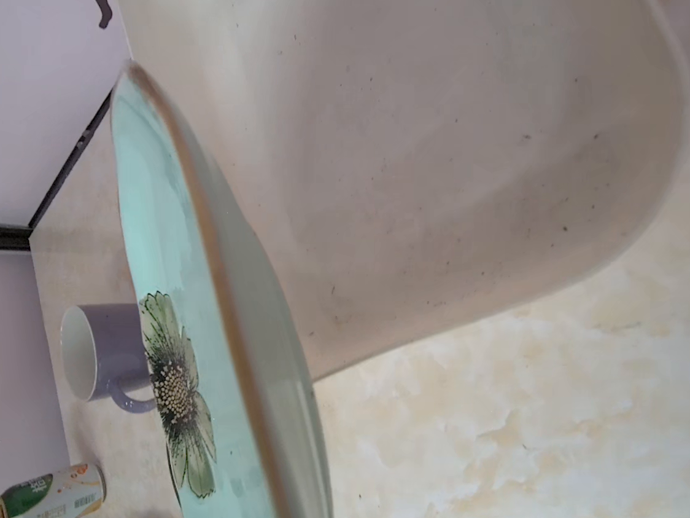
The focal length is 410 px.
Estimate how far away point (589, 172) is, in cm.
19.6
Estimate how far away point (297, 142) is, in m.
0.310
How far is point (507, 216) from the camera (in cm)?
22.0
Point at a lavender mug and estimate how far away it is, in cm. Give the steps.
Pixel: (104, 359)
Edge pixels: (95, 305), (110, 396)
Size in pixels = √((110 - 95)² + (396 - 305)²) = 92 px
Physical size ≈ 8.2 cm
Depth = focal length · physical size / size in pixels = 410 · 8.2 / 92 = 36.5 cm
